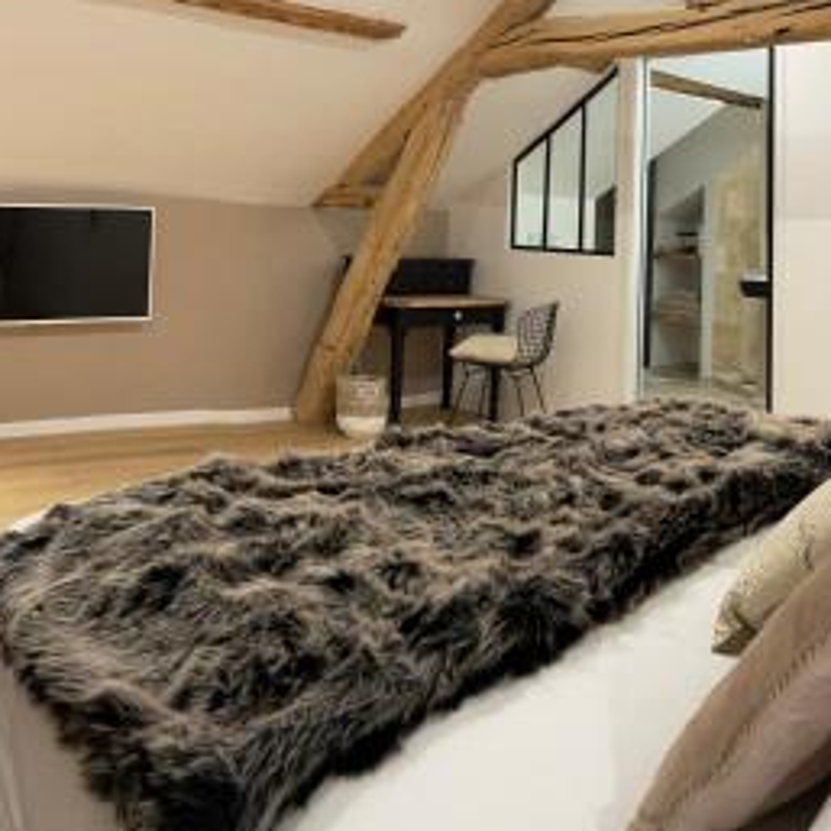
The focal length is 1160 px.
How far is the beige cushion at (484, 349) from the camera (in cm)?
628.1
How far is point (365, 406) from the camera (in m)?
6.270
